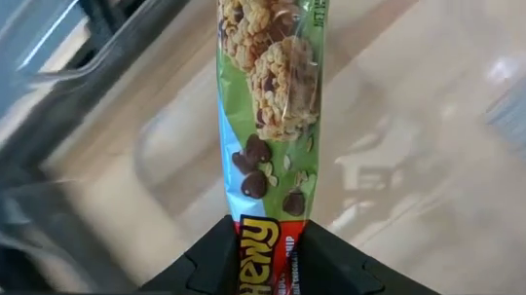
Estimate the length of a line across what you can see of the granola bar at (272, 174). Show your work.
Physical span: about 2.5 cm
Endpoints: (224, 174), (317, 175)
Span in pixels = sqrt((317 - 224)^2 + (175 - 174)^2) = 93 px
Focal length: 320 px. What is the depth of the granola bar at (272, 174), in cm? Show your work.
Depth = focal length * physical span / span in pixels = 320 * 2.5 / 93 = 8.6 cm
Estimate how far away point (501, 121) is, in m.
0.164
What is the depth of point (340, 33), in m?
0.175
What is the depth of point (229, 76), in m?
0.083
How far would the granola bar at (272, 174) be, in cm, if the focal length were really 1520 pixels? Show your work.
Depth = focal length * physical span / span in pixels = 1520 * 2.5 / 93 = 40.9 cm
